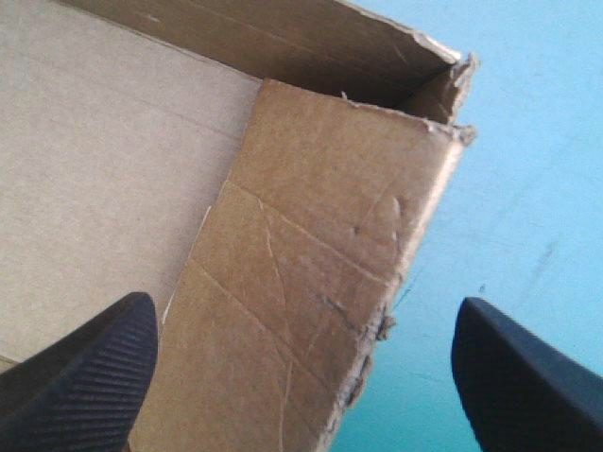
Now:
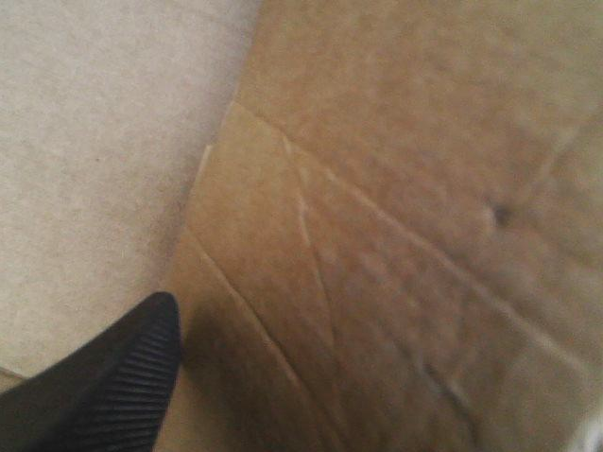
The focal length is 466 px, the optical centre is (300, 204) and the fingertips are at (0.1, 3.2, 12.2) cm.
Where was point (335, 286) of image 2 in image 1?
[286, 274]
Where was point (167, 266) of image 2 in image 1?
[178, 285]
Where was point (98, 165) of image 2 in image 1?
[139, 222]
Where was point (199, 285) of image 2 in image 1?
[200, 291]
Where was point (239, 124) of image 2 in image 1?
[231, 193]
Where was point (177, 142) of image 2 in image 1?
[193, 207]
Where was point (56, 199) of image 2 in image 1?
[107, 246]
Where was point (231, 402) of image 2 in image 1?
[224, 355]
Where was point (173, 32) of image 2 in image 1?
[194, 139]
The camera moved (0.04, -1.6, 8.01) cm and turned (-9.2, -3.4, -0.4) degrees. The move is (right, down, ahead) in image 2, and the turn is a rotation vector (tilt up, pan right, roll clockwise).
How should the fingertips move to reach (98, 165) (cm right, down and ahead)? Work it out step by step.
In image 1: (139, 222)
Lens distortion: small
With the camera's turn undone = (139, 222) rotated by (9.2, 3.4, 0.4) degrees = (169, 146)
Shift in x = 169 − 98 = 71 px
Pixels from centre = 169 − 300 = -131 px
Depth = (focal length × move right − pixels from centre × move ahead) / shift = (466 × 0.04 − (-131) × 8.01) / 71 = (18.64 − (-1049.31)) / 71 = 1067.95 / 71 = 15.0 cm
Right of the camera = (x − centre x) × depth / focal length = (98 − 300) × 15.0 / 466 = -6.5 cm
Down from the camera = (y − centre y) × depth / focal length = (165 − 204) × 15.0 / 466 = -1.3 cm
From the fingertips = (right, down, depth) − fingertips = (-6.5, -1.3, 15.0) − (0.1, 3.2, 12.2) = (-6.6, -4.5, 2.8) cm
Between the fingers? no
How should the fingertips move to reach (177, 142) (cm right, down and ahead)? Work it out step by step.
In image 1: (193, 207)
Lens distortion: small
With the camera's turn undone = (193, 207) rotated by (9.2, 3.4, 0.4) degrees = (221, 131)
Shift in x = 221 − 177 = 44 px
Pixels from centre = 221 − 300 = -79 px
Depth = (focal length × move right − pixels from centre × move ahead) / shift = (466 × 0.04 − (-79) × 8.01) / 44 = (18.64 − (-632.79)) / 44 = 651.43 / 44 = 14.8 cm
Right of the camera = (x − centre x) × depth / focal length = (177 − 300) × 14.8 / 466 = -3.9 cm
Down from the camera = (y − centre y) × depth / focal length = (142 − 204) × 14.8 / 466 = -2.0 cm
From the fingertips = (right, down, depth) − fingertips = (-3.9, -2.0, 14.8) − (0.1, 3.2, 12.2) = (-4.0, -5.2, 2.6) cm
Between the fingers? no
